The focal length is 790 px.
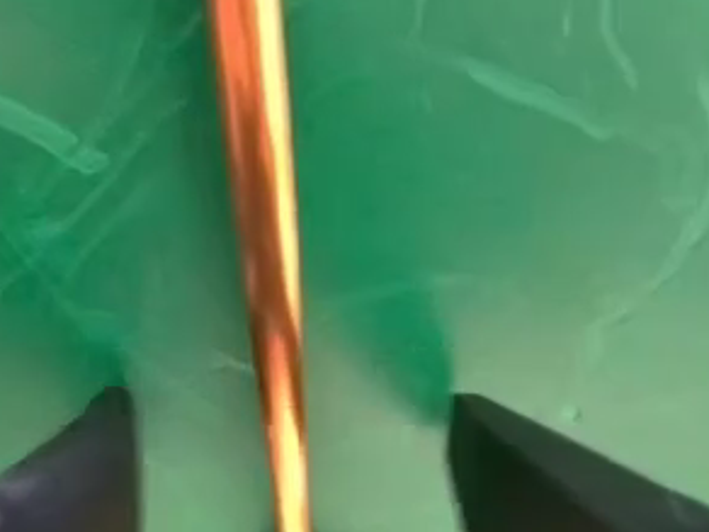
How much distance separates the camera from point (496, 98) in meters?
0.10

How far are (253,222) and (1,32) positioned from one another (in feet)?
0.12

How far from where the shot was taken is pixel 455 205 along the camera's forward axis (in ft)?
0.33

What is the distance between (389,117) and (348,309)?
25mm

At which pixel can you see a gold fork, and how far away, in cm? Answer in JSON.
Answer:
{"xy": [258, 207], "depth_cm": 9.2}

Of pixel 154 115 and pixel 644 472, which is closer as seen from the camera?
pixel 154 115

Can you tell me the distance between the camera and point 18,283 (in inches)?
3.67

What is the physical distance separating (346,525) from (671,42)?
0.08m

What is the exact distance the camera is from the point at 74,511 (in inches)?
2.64

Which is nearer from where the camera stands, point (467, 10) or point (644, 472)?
point (467, 10)

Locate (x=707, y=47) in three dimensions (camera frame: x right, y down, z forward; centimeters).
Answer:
(4.0, -2.5, 9.9)

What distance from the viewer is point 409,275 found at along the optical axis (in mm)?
103

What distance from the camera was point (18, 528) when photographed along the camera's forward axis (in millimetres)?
62

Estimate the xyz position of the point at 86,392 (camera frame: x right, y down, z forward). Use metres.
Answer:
(-0.036, 0.017, 0.100)

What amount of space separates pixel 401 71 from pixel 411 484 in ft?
0.19

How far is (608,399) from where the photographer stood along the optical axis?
0.12m

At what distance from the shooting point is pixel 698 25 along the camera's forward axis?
9.8 centimetres

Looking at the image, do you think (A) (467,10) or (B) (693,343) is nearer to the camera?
(A) (467,10)
